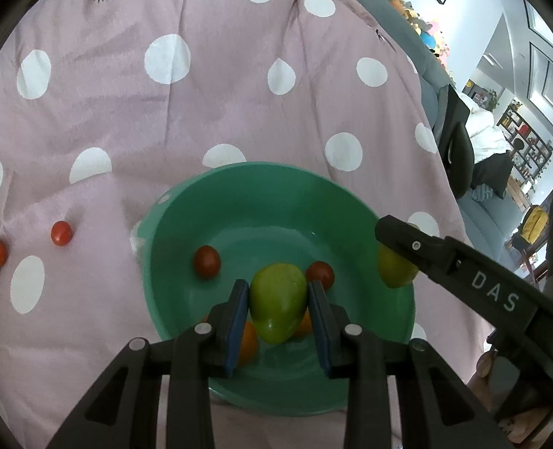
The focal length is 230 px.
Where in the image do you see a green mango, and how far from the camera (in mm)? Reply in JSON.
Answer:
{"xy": [278, 306], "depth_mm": 103}

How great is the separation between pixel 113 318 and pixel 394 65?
625 mm

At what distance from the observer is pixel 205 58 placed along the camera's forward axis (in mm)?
233

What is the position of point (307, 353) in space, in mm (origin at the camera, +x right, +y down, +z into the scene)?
(27, 113, 172)

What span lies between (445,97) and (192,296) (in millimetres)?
964

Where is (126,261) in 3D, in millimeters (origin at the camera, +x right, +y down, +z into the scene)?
(-129, 31, 159)

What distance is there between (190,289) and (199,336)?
11.6 cm

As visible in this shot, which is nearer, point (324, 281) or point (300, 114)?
point (324, 281)

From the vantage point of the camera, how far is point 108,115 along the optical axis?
206 mm

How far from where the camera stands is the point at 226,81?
0.917 ft

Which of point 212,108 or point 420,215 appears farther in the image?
point 420,215

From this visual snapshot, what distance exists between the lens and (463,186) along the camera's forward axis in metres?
0.641

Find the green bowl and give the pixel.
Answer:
(313, 390)

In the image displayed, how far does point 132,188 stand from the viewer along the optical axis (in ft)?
0.665

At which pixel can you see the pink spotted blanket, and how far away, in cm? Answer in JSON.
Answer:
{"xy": [207, 102], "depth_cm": 28.5}

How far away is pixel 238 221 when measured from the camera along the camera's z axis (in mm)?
229

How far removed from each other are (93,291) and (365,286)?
0.882 feet

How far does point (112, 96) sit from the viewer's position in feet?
0.627

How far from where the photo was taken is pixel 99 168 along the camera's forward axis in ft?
0.753

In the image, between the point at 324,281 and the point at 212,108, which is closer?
the point at 324,281
